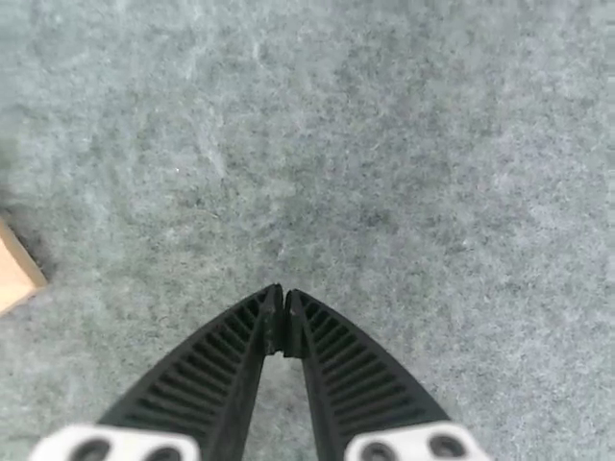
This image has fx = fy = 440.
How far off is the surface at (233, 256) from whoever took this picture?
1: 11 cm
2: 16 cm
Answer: 2
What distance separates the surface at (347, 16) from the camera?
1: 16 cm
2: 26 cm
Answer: 1
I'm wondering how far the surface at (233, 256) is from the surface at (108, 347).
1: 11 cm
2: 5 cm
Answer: 2
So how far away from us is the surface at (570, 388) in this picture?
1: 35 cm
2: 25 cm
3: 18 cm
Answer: 3
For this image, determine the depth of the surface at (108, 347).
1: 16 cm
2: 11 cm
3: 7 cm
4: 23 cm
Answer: 1
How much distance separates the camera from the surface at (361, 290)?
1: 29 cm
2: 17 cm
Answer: 2
